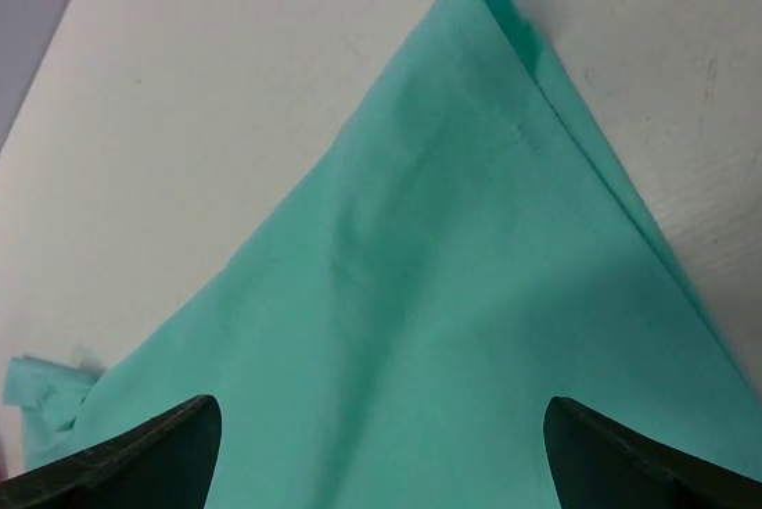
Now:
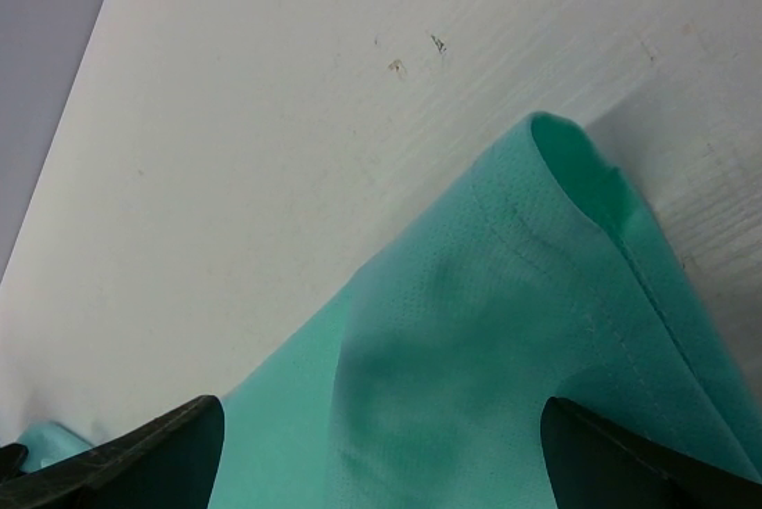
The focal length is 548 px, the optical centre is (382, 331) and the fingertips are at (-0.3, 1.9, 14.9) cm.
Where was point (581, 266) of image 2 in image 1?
[510, 88]
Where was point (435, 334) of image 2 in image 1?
[405, 157]
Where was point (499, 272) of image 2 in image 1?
[450, 90]
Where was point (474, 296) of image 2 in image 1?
[433, 113]
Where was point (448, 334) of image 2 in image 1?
[413, 153]
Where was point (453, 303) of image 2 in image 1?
[422, 126]
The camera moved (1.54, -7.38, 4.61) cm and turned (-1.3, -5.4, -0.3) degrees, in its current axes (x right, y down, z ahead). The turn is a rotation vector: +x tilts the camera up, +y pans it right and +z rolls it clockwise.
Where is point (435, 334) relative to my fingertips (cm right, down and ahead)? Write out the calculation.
In image 1: (405, 157)
Lens distortion: small
Corrected for the turn = (405, 157) rotated by (1.3, 5.4, 0.3) degrees = (458, 142)
Parallax in y = 142 - 334 = -192 px
Pixels from centre = 142 - 331 = -189 px
Depth = (focal length * move down - pixels from centre * move ahead) / parallax = (548 * (-7.38) - (-189) * 4.61) / (-192) = (-4044.24 - (-871.29)) / (-192) = -3172.95 / (-192) = 16.5 cm
Right of the camera = (x - centre x) * depth / focal length = (435 - 382) * 16.5 / 548 = 1.6 cm
Down from the camera = (y - centre y) * depth / focal length = (334 - 331) * 16.5 / 548 = 0.1 cm
From the fingertips = (right, down, depth) - fingertips = (1.6, 0.1, 16.5) - (-0.3, 1.9, 14.9) = (1.9, -1.8, 1.6) cm
Between the fingers? no
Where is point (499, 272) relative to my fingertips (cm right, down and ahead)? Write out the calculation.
In image 1: (450, 90)
Lens distortion: small
Corrected for the turn = (450, 90) rotated by (1.3, 5.4, 0.3) degrees = (506, 71)
Parallax in y = 71 - 272 = -201 px
Pixels from centre = 71 - 331 = -260 px
Depth = (focal length * move down - pixels from centre * move ahead) / parallax = (548 * (-7.38) - (-260) * 4.61) / (-201) = (-4044.24 - (-1198.6)) / (-201) = -2845.64 / (-201) = 14.2 cm
Right of the camera = (x - centre x) * depth / focal length = (499 - 382) * 14.2 / 548 = 3.0 cm
Down from the camera = (y - centre y) * depth / focal length = (272 - 331) * 14.2 / 548 = -1.5 cm
From the fingertips = (right, down, depth) - fingertips = (3.0, -1.5, 14.2) - (-0.3, 1.9, 14.9) = (3.3, -3.4, -0.7) cm
Between the fingers? no
